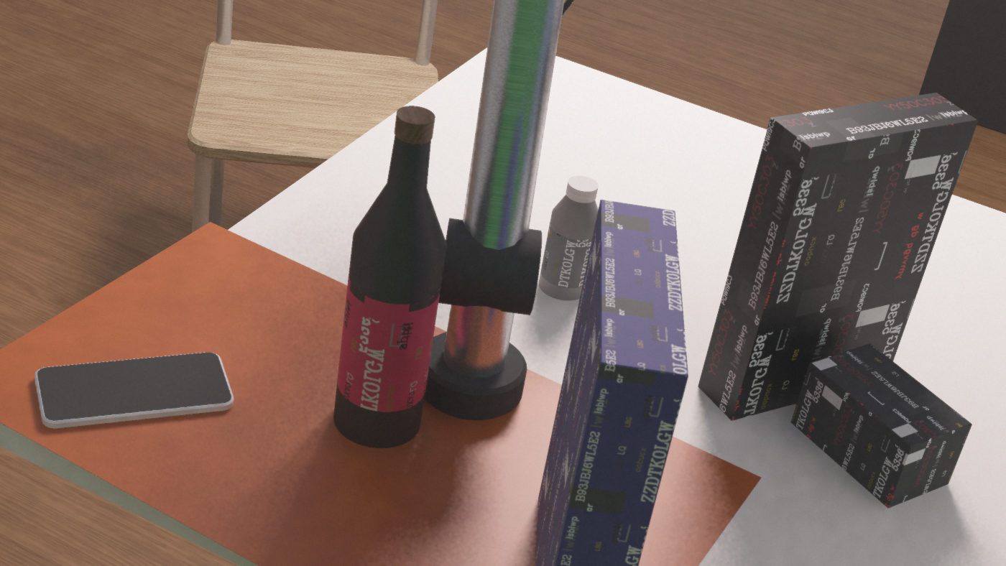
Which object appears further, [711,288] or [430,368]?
[711,288]

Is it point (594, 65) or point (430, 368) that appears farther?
point (594, 65)

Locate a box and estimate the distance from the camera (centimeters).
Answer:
[880,424], 133.8 centimeters

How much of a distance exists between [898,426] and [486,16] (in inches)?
124.54

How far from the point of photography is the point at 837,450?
1.39 meters

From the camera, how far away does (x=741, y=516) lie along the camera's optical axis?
1.32 metres

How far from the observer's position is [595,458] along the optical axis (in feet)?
3.31

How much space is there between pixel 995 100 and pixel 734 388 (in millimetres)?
3027

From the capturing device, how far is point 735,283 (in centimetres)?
138.4

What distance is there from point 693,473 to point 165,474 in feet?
1.48

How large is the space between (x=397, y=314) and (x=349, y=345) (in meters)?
0.06

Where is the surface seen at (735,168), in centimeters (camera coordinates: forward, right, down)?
(183.7, 27.5, -13.6)

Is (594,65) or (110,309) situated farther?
(594,65)

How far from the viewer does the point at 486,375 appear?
1.37 meters

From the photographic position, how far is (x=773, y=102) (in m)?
4.15

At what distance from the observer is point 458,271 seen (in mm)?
1297

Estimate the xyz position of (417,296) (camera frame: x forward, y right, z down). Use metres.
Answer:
(1.241, -0.068, 0.011)

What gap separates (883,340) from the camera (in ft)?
4.84
